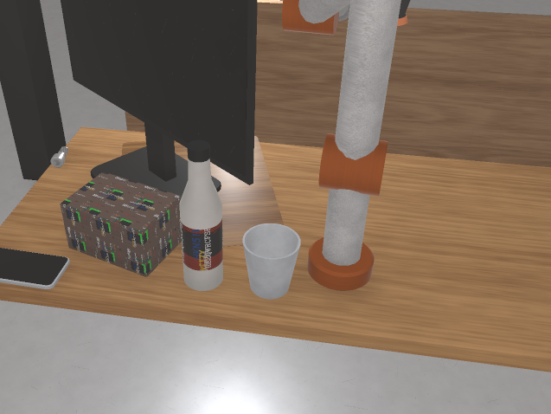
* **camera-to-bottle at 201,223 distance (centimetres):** 82.4
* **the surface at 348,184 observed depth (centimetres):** 81.6
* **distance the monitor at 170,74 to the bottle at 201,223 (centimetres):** 27.2
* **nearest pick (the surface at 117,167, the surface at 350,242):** surface at 350,242
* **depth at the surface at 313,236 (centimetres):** 101.8
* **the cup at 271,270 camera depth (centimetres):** 84.5
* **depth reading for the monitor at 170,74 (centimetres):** 95.0
